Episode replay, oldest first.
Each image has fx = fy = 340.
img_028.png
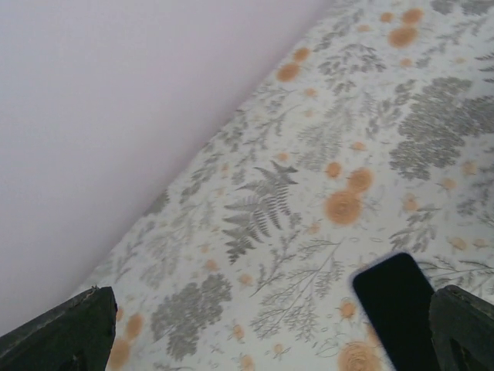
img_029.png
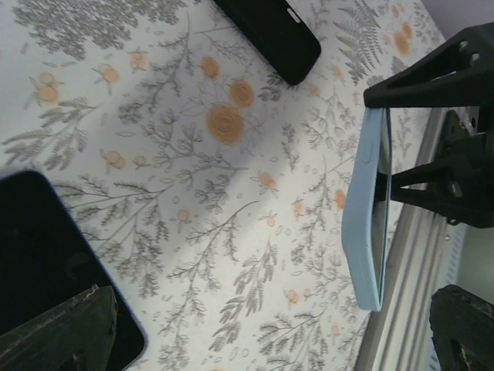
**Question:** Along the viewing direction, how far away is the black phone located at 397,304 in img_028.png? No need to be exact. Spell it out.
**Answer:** Thirty-three centimetres

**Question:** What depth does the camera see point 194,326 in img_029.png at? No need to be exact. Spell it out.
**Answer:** Twenty-seven centimetres

